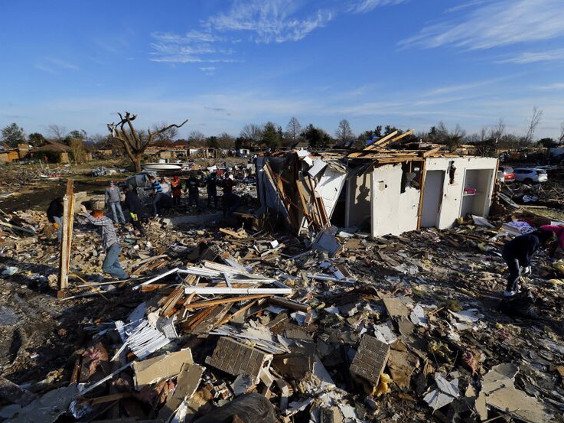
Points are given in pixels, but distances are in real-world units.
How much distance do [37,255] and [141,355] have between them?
683 cm

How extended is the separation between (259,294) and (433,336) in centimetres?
288

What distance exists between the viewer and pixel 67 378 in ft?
12.0

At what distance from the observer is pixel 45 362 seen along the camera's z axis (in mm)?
4186

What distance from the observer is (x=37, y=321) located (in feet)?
17.1

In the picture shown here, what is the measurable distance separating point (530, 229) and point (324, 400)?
1025cm

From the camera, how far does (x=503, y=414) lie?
321 centimetres

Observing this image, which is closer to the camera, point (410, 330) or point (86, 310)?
point (410, 330)

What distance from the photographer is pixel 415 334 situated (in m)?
4.37

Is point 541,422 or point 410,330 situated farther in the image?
point 410,330

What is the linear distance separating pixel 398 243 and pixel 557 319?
4.32 m

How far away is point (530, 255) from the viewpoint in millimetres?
5329

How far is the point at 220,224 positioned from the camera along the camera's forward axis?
10.7m

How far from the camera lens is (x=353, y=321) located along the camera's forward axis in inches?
181

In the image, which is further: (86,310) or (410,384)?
(86,310)

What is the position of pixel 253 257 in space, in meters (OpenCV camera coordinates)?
(-0.76, 1.24, 7.83)

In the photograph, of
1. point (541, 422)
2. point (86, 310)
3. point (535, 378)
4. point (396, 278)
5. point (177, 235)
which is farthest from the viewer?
point (177, 235)

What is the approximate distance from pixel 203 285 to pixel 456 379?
159 inches

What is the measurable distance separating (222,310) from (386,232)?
693 cm

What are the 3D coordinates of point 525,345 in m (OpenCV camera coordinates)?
(3.77, 2.07, 4.38)

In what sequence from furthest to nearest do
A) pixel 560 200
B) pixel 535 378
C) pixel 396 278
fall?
pixel 560 200
pixel 396 278
pixel 535 378

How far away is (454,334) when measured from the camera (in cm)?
447

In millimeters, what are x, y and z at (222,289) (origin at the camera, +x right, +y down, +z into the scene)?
(-1047, 1374, 5106)
